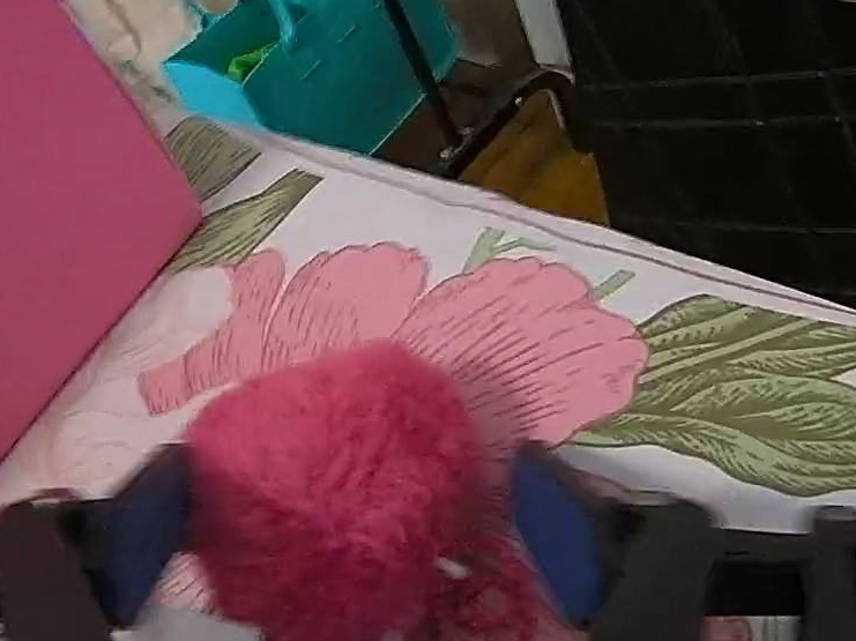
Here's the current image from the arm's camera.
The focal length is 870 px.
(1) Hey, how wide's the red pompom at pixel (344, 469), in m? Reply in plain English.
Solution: The red pompom at pixel (344, 469) measures 0.050 m across.
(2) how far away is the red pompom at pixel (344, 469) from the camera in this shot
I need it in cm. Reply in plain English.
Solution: The range from the camera to the red pompom at pixel (344, 469) is 12.9 cm.
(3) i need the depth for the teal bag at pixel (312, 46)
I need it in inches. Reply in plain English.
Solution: Relative to the camera, the teal bag at pixel (312, 46) sits at a depth of 35.4 in.
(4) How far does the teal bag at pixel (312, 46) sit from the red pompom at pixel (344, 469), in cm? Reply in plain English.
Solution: The teal bag at pixel (312, 46) lies at a distance from the red pompom at pixel (344, 469) of about 81.5 cm.
